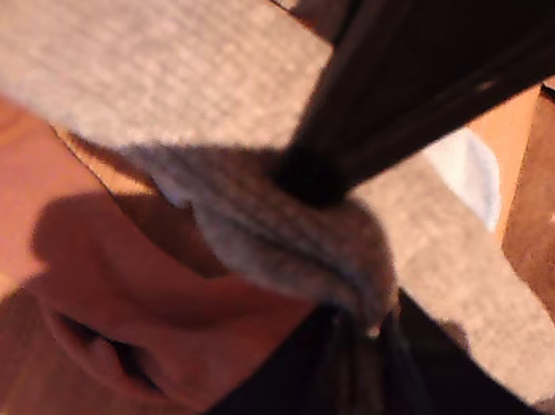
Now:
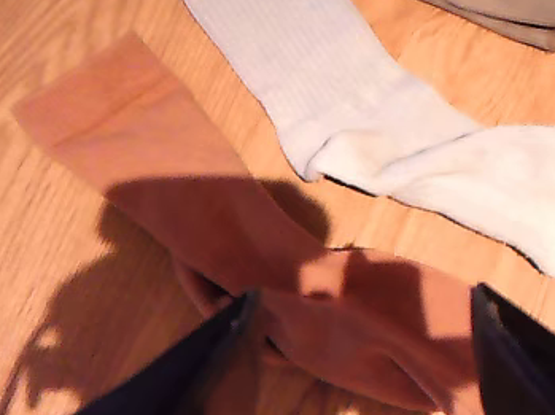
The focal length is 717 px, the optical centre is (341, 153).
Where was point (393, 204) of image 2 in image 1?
hidden
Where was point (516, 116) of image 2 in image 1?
hidden
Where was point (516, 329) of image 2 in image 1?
on the gripper
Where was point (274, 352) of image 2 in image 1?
[153, 389]
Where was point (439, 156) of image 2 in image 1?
hidden
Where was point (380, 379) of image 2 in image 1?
hidden
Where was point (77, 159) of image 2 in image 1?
out of view
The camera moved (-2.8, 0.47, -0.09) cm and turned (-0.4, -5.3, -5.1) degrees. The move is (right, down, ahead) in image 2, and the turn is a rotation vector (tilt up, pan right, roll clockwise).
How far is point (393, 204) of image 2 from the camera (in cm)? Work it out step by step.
In image 1: hidden, so can't triangulate
Depth ≈ 32.7 cm
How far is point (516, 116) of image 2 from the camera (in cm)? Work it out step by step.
In image 1: hidden, so can't triangulate
Depth ≈ 34.3 cm
